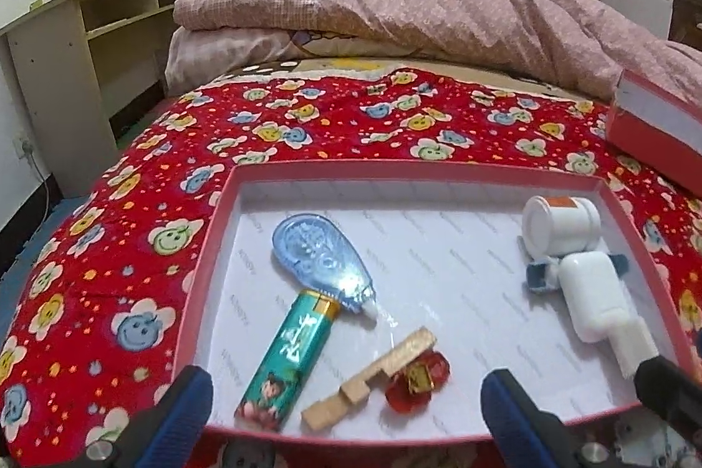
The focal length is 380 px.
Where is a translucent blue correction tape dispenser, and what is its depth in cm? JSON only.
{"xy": [320, 263], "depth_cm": 21.8}
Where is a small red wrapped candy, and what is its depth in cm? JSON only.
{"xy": [420, 379], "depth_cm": 17.2}
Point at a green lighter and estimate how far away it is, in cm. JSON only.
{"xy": [286, 363], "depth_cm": 18.0}
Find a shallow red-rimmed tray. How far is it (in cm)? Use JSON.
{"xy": [211, 273], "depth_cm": 20.7}
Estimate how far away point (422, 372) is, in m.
0.173
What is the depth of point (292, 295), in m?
0.217
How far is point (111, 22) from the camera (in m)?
1.097
